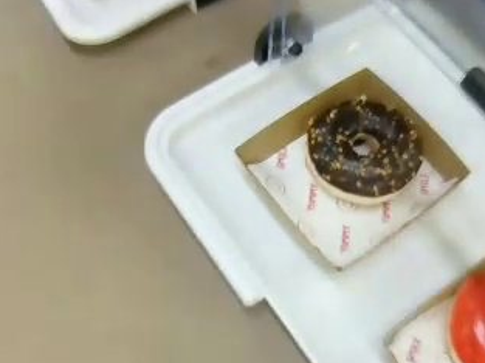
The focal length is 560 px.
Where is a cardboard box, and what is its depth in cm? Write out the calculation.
Location: (290, 127)
Opposite edges: (283, 215), (419, 115)
Size in pixels = √((419 - 283)² + (215 - 115)²) = 169 px
Physical size ≈ 14.1 cm
Depth = focal length · physical size / size in pixels = 560 · 14.1 / 169 = 46.7 cm
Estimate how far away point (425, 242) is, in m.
0.439
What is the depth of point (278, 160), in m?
0.459
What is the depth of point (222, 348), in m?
0.417
